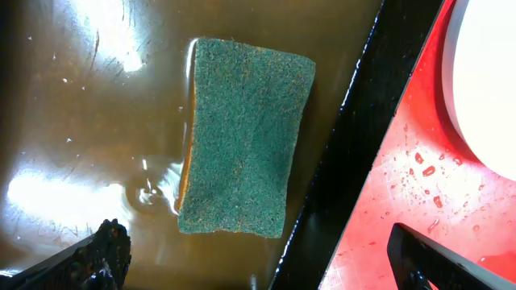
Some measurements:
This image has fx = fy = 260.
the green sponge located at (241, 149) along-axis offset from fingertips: 49 mm
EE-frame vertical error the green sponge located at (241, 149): up 12 mm
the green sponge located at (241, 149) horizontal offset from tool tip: left 7 mm
